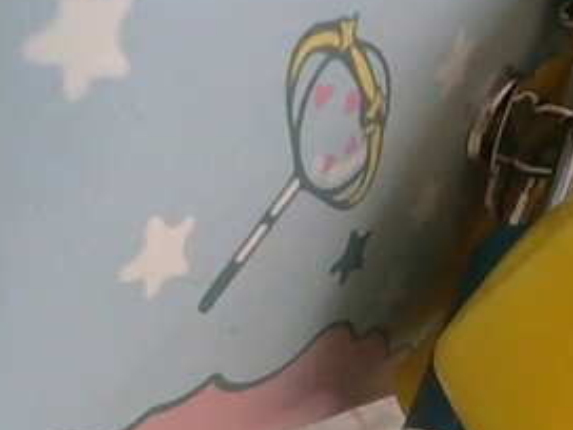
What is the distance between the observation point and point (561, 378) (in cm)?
6.9

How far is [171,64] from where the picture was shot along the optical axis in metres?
0.058

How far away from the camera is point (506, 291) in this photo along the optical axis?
0.071 metres

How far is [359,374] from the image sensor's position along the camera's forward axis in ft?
0.310

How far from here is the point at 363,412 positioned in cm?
25.4
